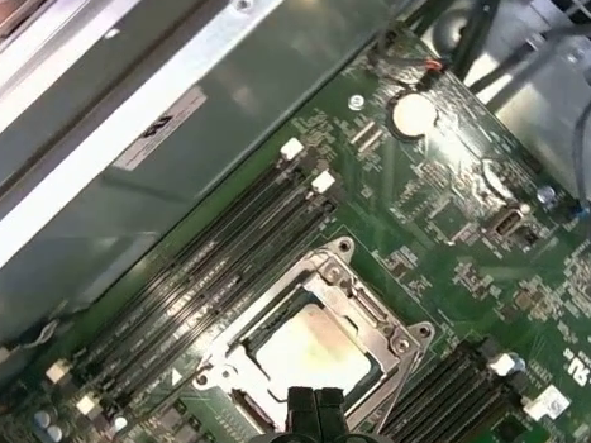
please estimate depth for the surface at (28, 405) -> 24.1 cm
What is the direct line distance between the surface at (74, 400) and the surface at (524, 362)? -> 21.0 cm
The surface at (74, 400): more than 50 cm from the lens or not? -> No
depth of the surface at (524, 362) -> 24.1 cm
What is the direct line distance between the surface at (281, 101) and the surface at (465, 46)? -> 10.6 cm
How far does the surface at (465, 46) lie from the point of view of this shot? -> 25.2 cm
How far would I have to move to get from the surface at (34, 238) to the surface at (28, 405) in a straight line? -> 18.6 cm
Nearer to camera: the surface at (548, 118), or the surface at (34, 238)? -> The surface at (34, 238)
